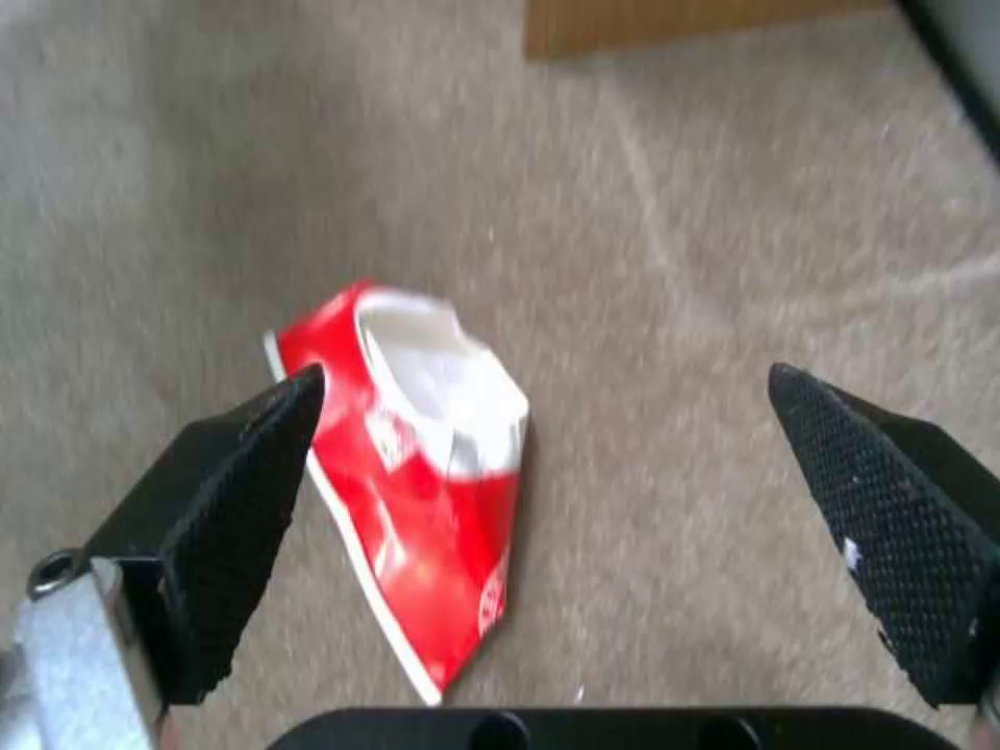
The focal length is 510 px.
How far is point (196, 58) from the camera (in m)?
0.368
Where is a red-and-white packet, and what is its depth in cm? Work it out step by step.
Location: (418, 444)
Edges: (335, 521), (524, 436)
Span in pixels = sqrt((524 - 335)^2 + (521 - 436)^2) = 207 px
Real span: about 10.3 cm
Depth = focal length * real span / span in pixels = 510 * 10.3 / 207 = 25.4 cm
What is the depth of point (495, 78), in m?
0.377
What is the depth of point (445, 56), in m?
0.386
